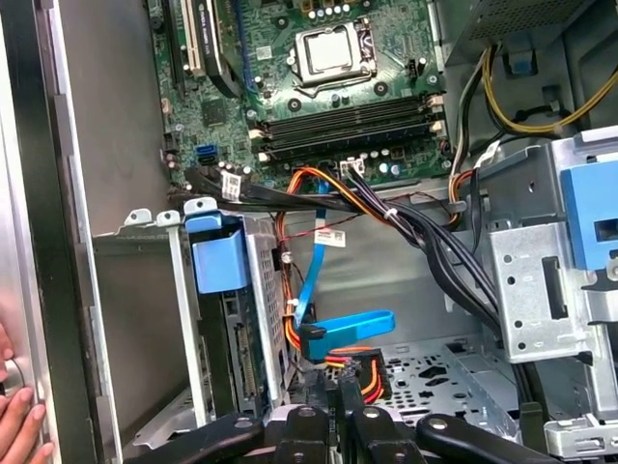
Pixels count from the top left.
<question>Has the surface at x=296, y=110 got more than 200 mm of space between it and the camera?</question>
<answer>Yes.</answer>
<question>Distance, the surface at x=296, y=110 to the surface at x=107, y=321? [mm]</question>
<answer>About 220 mm apart.</answer>
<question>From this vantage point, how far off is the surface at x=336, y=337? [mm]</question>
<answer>About 217 mm from the camera.</answer>
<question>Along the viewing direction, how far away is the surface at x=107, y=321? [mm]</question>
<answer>It's 232 mm away.</answer>
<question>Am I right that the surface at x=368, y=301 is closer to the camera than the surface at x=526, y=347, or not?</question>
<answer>No.</answer>
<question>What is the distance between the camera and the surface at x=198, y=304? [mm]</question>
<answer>202 mm from the camera.</answer>
